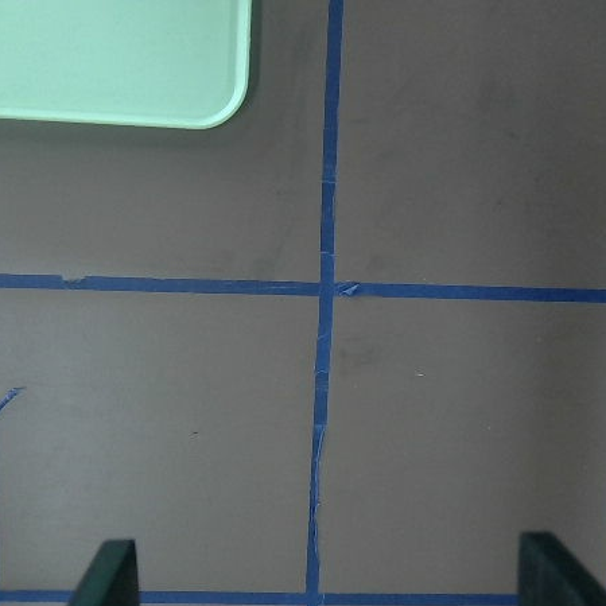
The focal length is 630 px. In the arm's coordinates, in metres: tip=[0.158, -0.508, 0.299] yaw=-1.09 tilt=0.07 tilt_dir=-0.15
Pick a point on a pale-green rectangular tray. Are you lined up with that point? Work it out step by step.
Pale-green rectangular tray: at (100, 61)
Where the gripper would land: (280, 386)
Gap right in the picture ≈ -0.120 m
Gap up in the picture ≈ 0.229 m
Picture right, in the arm's axes = (cos(yaw), sin(yaw)) = (cos(-1.09), sin(-1.09)) = (0.462, -0.887)
Picture up, in the arm's axes = (-sin(yaw), cos(yaw)) = (0.887, 0.462)
Move = gap right * picture right + gap up * picture up = -0.120 * (0.462, -0.887) + 0.229 * (0.887, 0.462) = (0.148, 0.212) m
New position = tip + move = (0.158, -0.508) + (0.148, 0.212) = (0.306, -0.296) m
Length of the move = sqrt(0.148^2 + 0.212^2) = 0.259 m
Lined up (within 0.02 m)? 0.259 >= 0.02, so no
